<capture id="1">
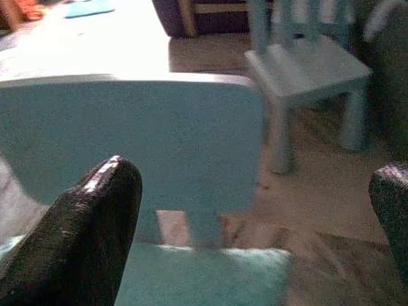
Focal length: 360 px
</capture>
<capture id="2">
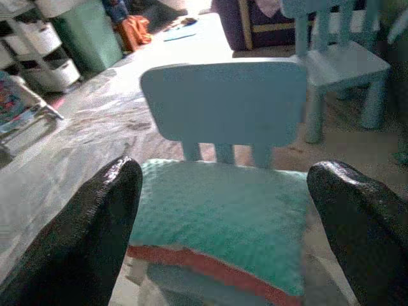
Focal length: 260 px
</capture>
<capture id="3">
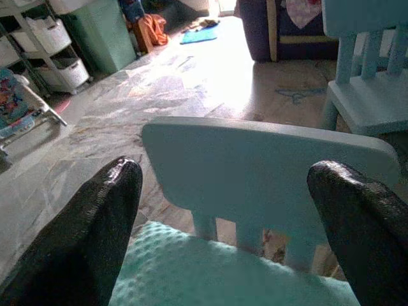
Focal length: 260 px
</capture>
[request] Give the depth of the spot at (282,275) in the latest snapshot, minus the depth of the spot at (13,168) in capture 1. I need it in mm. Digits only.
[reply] -130
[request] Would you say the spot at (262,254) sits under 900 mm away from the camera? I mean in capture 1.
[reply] Yes
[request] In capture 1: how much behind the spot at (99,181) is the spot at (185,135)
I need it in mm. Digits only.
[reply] 355
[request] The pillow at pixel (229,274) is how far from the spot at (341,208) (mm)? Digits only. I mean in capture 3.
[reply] 379
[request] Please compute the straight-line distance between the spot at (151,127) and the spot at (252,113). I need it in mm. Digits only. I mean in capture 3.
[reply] 1126
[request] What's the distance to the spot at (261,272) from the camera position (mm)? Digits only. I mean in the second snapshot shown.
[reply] 422
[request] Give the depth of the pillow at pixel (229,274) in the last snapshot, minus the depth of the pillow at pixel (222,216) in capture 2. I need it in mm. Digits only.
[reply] -67
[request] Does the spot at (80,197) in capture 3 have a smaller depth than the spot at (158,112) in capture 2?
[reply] Yes
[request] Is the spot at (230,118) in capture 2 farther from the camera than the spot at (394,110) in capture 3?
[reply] No
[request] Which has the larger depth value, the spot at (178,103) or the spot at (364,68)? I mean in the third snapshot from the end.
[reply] spot at (364,68)
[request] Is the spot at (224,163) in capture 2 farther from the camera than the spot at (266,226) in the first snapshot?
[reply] No
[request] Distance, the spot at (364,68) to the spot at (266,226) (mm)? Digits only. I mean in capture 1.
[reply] 547
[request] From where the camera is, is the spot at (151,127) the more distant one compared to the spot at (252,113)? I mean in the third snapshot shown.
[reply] No
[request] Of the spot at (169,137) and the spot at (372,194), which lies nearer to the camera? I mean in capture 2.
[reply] spot at (372,194)
